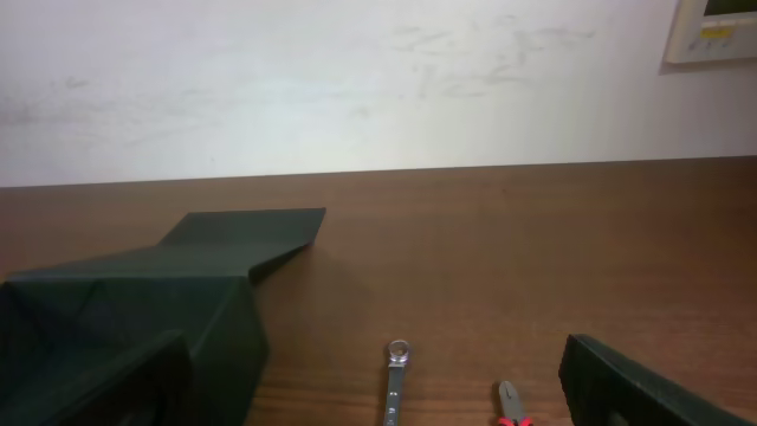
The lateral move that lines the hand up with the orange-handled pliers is 3.6 inches to the right.
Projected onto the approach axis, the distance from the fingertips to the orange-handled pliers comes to 4.6 inches.
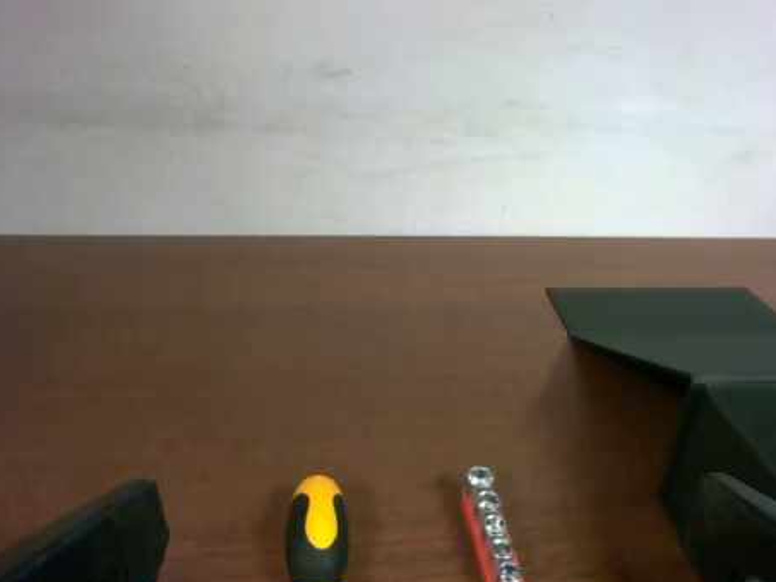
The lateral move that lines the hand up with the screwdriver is 2.0 inches to the left.
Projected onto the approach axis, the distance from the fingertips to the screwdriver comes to 4.4 inches.
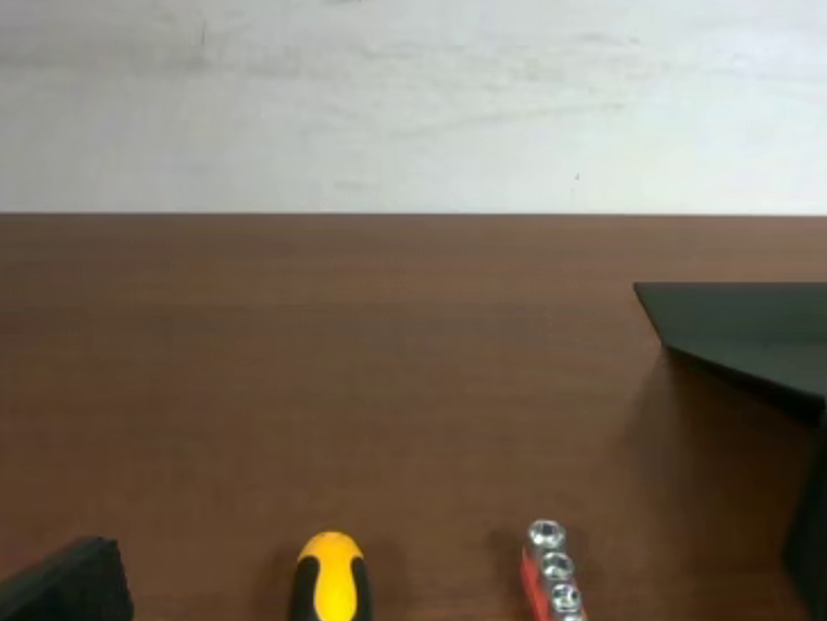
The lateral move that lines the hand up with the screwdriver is 2.0 inches to the left.
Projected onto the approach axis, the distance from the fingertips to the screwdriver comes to 4.3 inches.
